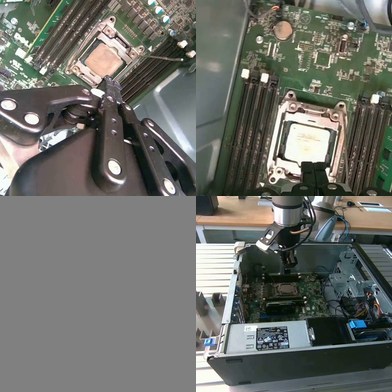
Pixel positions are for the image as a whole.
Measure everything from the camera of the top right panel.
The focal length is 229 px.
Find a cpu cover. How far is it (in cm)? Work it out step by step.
Position in the image: (313, 112)
Opposite edges: (272, 135), (342, 149)
Size in pixels = √((342 - 272)² + (149 - 135)²) = 71 px
Real size ≈ 7.7 cm
Distance = focal length × real size / size in pixels = 229 × 7.7 / 71 = 24.8 cm
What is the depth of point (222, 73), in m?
0.21
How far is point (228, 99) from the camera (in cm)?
24.2
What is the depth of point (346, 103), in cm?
24.8
